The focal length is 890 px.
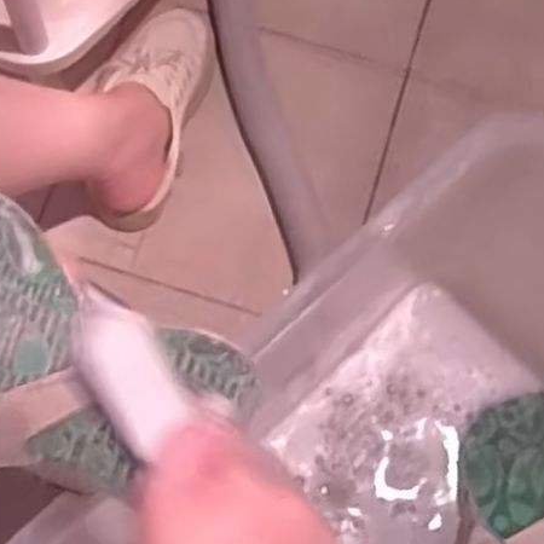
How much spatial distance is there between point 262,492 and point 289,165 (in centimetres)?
55.4

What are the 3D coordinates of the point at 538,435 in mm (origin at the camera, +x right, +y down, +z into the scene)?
(208, 127, 709)

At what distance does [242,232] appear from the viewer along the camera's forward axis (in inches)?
34.97

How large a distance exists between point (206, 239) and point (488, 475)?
34.7 centimetres

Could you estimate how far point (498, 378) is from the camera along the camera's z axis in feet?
2.483

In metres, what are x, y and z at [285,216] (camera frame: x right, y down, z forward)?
(0.014, -0.056, 0.890)

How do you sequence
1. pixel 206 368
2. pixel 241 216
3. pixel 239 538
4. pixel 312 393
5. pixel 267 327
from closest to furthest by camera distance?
pixel 239 538 → pixel 206 368 → pixel 267 327 → pixel 312 393 → pixel 241 216

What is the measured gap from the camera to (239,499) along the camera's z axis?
1.222ft

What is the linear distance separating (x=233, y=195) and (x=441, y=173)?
0.368 meters

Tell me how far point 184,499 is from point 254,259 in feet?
1.732

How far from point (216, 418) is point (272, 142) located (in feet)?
1.774

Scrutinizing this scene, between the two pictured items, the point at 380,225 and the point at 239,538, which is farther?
the point at 380,225

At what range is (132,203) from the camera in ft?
2.657

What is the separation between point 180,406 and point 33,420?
0.063 m

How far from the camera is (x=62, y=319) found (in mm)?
382

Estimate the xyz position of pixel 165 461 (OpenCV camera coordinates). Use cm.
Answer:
(-4.6, 8.0, 38.0)

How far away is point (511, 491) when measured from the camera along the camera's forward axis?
68.9 centimetres

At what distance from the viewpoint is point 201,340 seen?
1.415 feet

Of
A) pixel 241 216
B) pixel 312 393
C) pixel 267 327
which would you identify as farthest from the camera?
pixel 241 216

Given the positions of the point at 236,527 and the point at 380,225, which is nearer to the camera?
the point at 236,527

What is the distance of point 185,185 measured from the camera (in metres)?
0.862

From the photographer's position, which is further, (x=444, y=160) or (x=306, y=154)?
(x=306, y=154)

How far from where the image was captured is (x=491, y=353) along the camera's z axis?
76.4 cm
